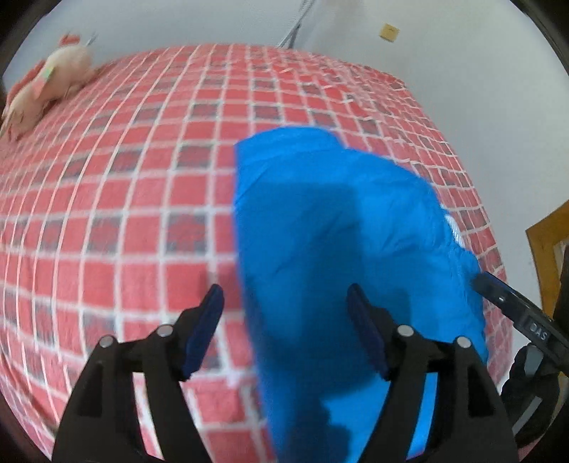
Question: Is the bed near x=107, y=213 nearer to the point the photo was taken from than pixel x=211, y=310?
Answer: no

